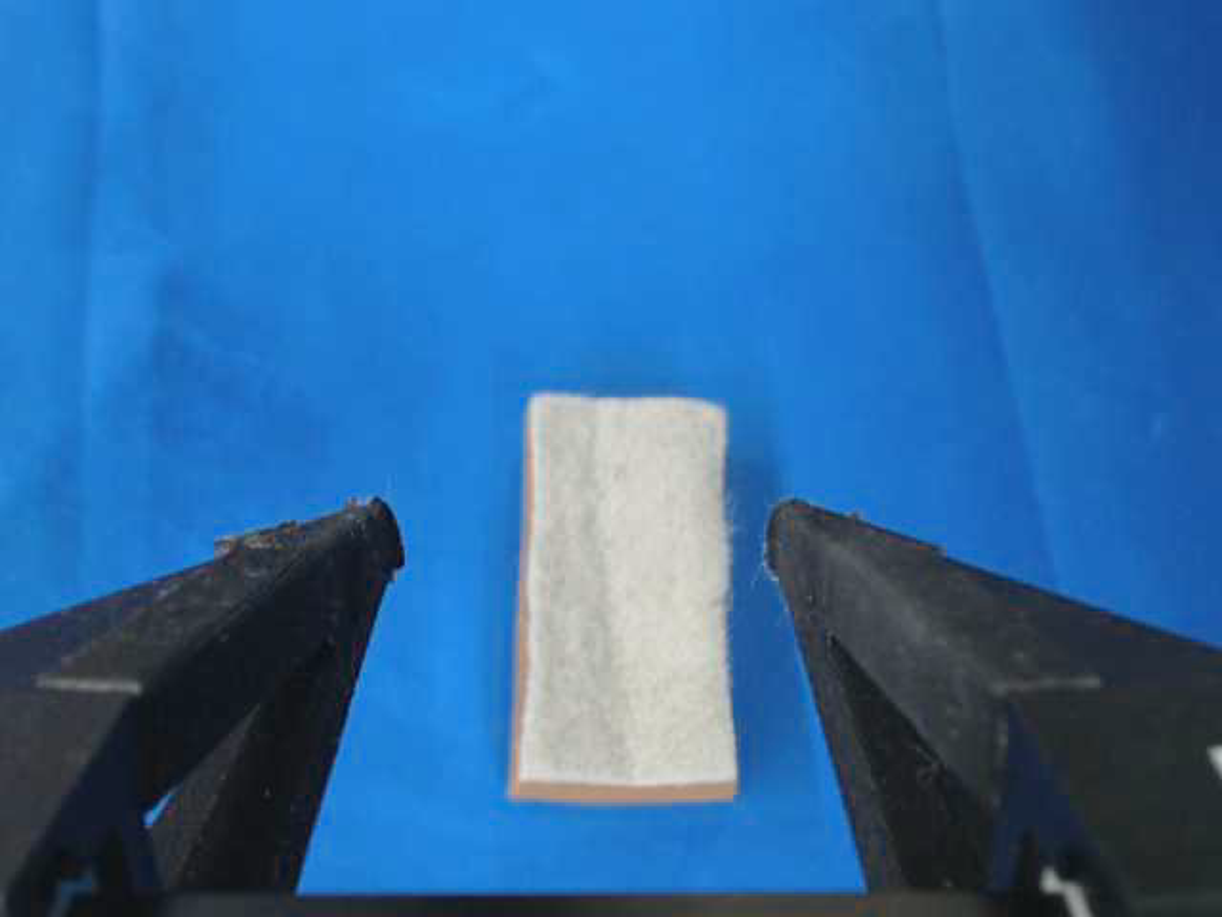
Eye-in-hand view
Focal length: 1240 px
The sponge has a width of 0.05 metres.
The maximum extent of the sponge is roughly 0.11 metres.
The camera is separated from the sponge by 0.32 metres.
